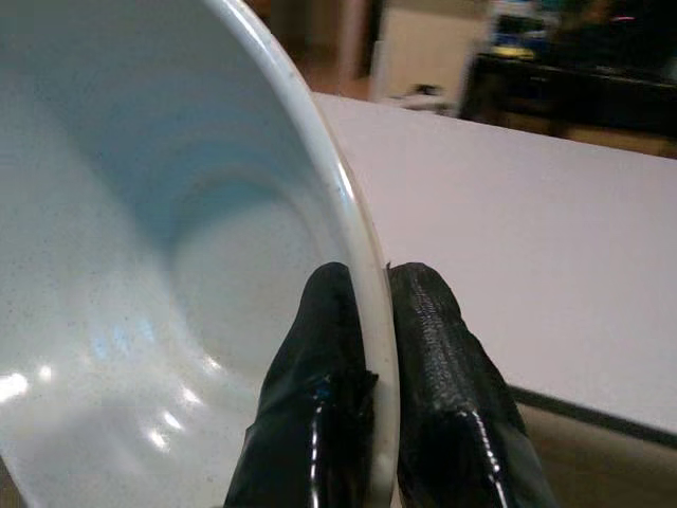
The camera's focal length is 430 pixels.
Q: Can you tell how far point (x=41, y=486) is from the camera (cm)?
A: 12.9cm
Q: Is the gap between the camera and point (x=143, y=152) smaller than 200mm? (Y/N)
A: Y
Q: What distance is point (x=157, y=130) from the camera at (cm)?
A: 11.3cm
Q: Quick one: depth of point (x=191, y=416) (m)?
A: 0.133m
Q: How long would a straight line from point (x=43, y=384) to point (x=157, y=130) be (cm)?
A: 9.3cm
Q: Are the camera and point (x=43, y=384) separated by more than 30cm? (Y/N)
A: N
